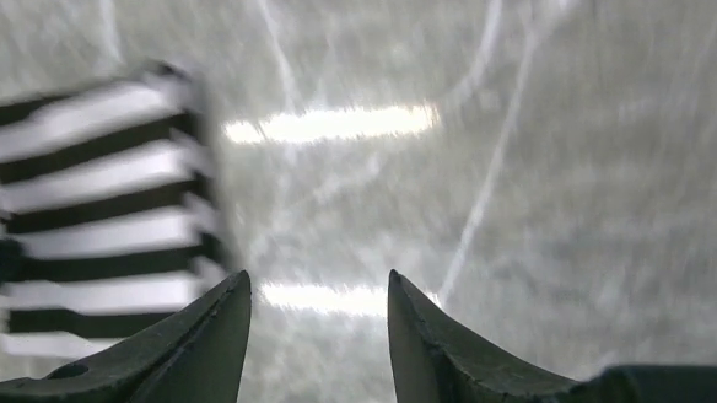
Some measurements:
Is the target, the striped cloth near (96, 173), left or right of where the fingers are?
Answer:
left
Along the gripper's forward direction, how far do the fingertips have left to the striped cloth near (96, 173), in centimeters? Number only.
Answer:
15.4
